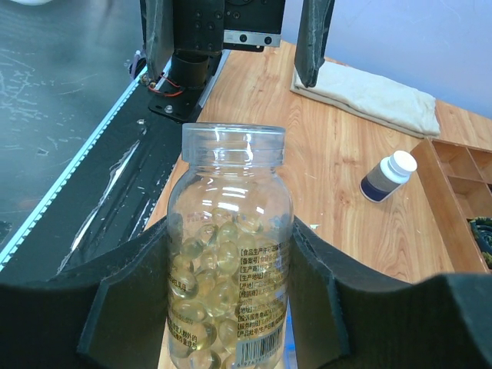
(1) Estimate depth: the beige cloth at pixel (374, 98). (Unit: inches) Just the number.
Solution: 25.1
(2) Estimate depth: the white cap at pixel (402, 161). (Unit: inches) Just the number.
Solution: 17.5
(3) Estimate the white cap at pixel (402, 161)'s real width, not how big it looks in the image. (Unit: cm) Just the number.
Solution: 3.9
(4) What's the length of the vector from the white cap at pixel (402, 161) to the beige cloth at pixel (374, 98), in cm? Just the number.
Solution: 24.8
